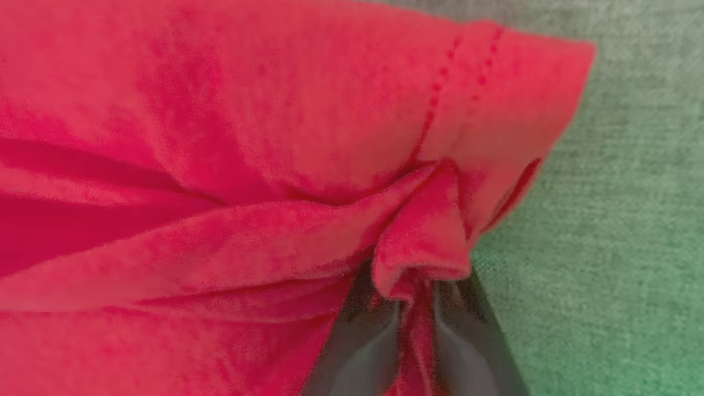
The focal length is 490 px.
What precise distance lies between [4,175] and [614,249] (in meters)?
0.109

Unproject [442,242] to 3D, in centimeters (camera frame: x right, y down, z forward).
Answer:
(1.4, 0.7, 7.6)

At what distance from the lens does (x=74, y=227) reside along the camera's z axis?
0.097 m

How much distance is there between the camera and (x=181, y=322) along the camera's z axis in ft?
0.332

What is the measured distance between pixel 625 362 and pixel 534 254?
0.025 meters

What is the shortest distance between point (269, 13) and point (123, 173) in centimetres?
4.1

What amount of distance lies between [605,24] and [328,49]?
4.3 cm

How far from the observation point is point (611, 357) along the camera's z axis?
8.3 cm

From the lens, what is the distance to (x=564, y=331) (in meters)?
0.084

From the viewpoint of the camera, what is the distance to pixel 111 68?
84mm

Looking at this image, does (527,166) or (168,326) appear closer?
(527,166)

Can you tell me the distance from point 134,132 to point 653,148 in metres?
0.086

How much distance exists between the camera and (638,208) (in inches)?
2.98

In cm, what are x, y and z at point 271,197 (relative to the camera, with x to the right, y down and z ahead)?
(-1.3, 0.0, 8.8)

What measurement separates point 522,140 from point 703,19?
0.108 ft

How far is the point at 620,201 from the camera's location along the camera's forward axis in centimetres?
7.6

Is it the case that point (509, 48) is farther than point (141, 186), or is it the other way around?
point (141, 186)

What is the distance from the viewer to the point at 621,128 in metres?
0.073

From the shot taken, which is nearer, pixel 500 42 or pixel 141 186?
pixel 500 42

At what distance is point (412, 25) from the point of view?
0.237ft

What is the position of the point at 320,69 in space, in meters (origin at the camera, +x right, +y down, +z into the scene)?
(-0.005, -0.020, 0.075)
